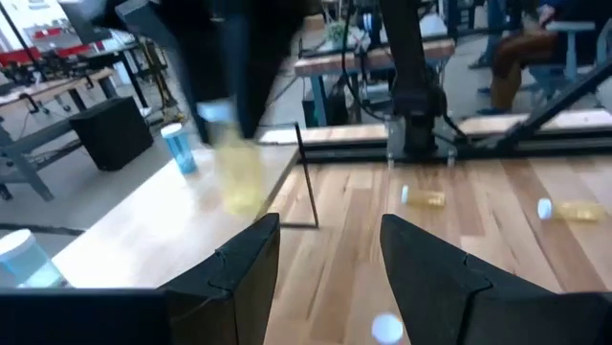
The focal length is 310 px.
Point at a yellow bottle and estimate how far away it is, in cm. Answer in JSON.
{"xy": [419, 197], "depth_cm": 48.6}
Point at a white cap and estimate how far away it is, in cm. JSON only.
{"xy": [17, 241], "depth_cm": 23.1}
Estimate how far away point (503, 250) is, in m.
0.381
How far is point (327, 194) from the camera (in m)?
0.555
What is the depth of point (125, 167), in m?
2.900
